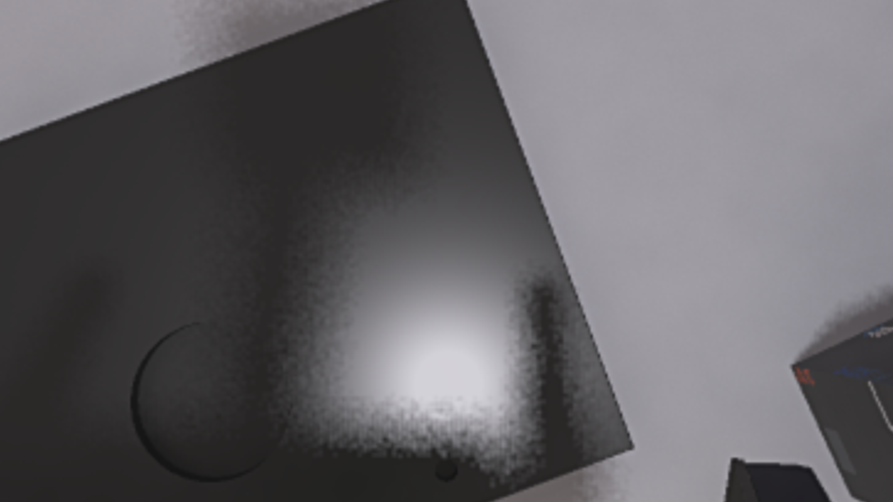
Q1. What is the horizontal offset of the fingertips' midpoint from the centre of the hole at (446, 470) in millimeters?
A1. Approx. 32 millimeters.

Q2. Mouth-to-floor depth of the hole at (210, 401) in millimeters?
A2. Approx. 9 millimeters.

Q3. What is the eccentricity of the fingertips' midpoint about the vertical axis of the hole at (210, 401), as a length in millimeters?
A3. Approx. 42 millimeters.

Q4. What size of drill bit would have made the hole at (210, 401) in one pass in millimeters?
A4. Approx. 40 millimeters.

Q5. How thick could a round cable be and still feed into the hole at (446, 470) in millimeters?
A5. Approx. 6 millimeters.

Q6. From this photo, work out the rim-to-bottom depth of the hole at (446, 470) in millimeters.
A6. Approx. 7 millimeters.

